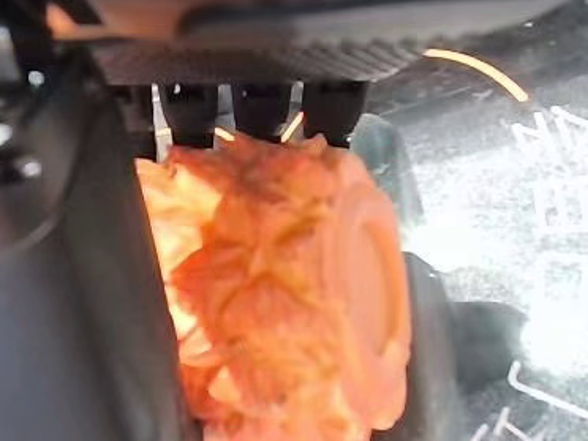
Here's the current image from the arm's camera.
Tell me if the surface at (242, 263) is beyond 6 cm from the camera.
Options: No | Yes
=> Yes
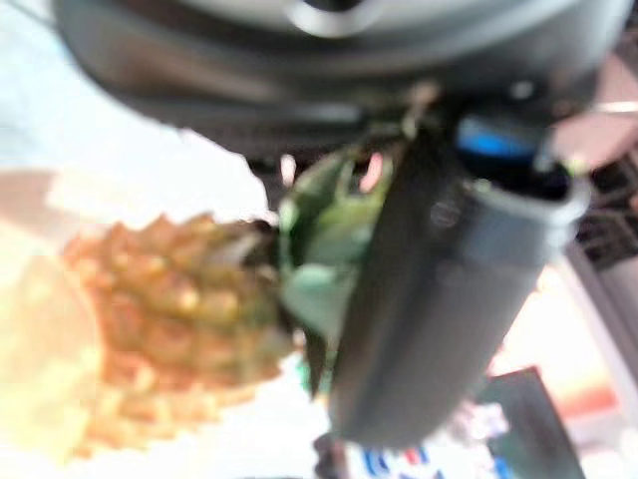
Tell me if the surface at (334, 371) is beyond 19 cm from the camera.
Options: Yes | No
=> No
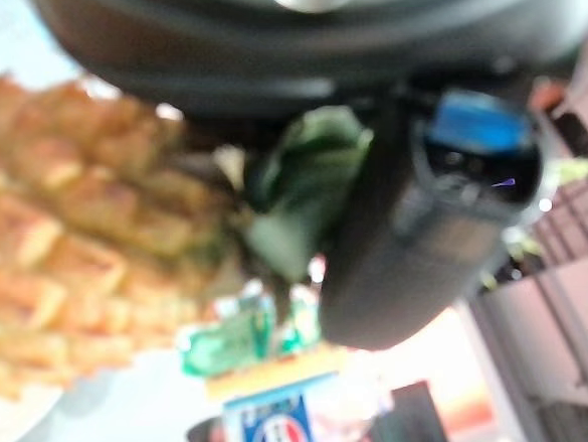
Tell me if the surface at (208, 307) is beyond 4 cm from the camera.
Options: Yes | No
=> Yes
